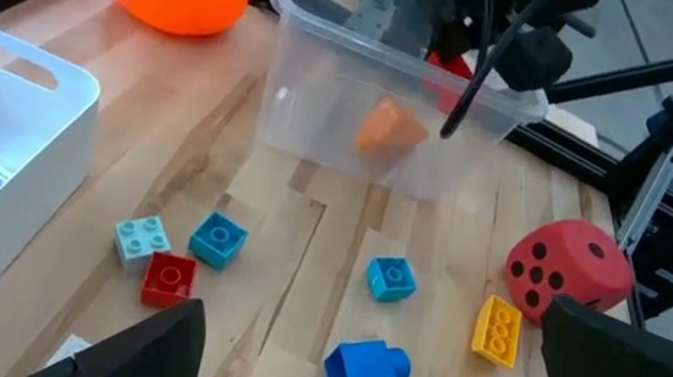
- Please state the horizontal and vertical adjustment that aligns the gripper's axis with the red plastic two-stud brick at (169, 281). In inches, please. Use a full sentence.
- The alignment correction needed for the red plastic two-stud brick at (169, 281) in the end effector's frame is 4.9 in to the left and 3.5 in down.
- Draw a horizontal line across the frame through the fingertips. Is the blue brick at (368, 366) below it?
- Yes.
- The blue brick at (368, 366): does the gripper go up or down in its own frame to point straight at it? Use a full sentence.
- In the tool frame, pointing straight at the blue brick at (368, 366) requires the gripper to move down.
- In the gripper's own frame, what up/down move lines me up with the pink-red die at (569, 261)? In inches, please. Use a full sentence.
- For the arm to point straight at the pink-red die at (569, 261), its up/down shift in gripper coordinates is 4.2 in down.
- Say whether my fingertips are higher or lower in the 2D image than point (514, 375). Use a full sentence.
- The fingertips are higher in the 2D image.
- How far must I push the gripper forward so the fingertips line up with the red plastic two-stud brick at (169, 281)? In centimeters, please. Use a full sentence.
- The axial distance from the jaws to the red plastic two-stud brick at (169, 281) is 20.2 cm.
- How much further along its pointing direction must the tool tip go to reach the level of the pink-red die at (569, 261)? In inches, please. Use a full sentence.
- The axial distance from the jaws to the pink-red die at (569, 261) is 11.1 in.
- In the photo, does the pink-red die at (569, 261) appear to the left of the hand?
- no
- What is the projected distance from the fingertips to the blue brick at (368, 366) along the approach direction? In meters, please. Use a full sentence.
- The axial distance from the jaws to the blue brick at (368, 366) is 0.179 m.
